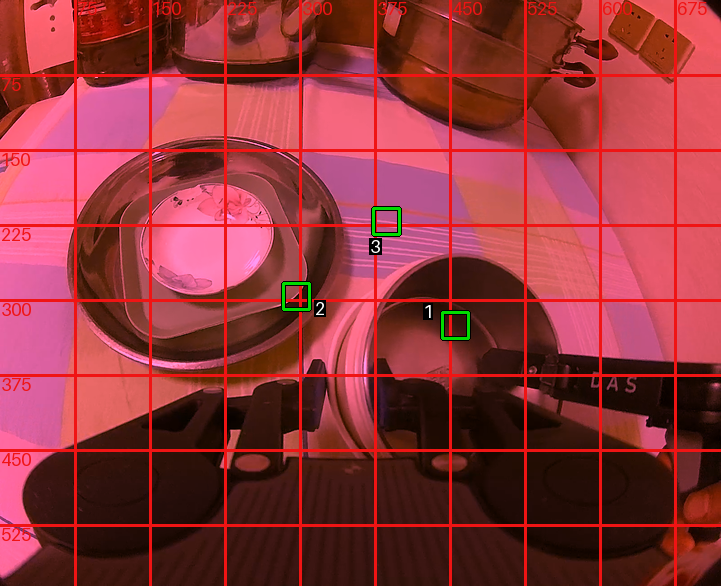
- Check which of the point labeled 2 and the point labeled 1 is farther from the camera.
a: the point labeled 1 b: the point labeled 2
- b
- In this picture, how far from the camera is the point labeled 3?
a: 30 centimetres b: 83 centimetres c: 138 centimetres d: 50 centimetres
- a
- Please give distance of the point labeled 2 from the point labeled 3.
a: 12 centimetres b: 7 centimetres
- a
